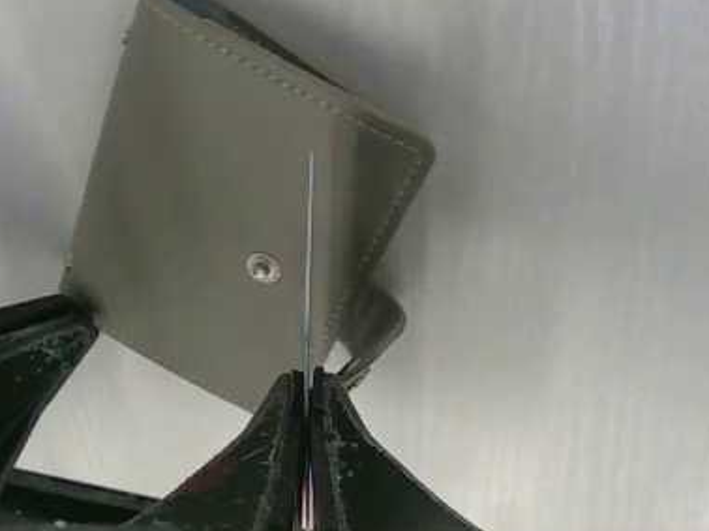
[request] checking depth order, the spot at pixel (179, 479) or the spot at pixel (644, 237) nearer the camera?
a. the spot at pixel (644, 237)
b. the spot at pixel (179, 479)
[reply] a
[request] checking depth order, the spot at pixel (392, 14) or the spot at pixel (34, 348) nearer the camera?
a. the spot at pixel (392, 14)
b. the spot at pixel (34, 348)
[reply] a
[request] The spot at pixel (310, 244) is less than 30 cm from camera, true?
a. Yes
b. No
[reply] a
